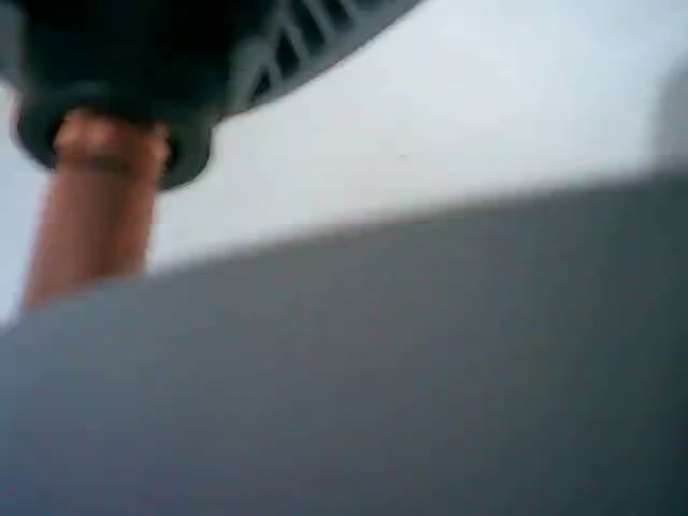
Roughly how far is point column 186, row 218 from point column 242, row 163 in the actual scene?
I get 54 mm.

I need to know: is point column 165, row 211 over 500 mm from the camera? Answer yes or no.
No.

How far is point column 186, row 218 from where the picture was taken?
I'd say 297 mm.

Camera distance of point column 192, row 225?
Maybe 293 mm.

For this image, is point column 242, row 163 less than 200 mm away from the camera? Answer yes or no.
No.

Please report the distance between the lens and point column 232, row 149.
I'd say 332 mm.

